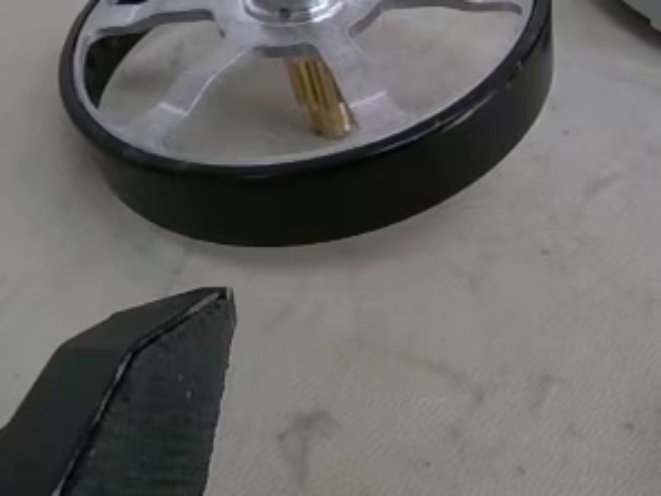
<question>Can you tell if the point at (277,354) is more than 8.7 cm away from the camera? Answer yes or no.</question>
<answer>yes</answer>
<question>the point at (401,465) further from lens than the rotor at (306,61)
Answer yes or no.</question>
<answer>no</answer>
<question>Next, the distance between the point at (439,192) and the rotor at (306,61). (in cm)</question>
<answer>That's roughly 3.4 cm.</answer>
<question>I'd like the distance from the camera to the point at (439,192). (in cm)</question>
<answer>14.7 cm.</answer>
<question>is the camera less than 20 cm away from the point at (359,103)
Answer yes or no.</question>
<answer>yes</answer>
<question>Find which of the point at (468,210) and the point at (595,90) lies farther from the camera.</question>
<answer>The point at (595,90) is further away.</answer>
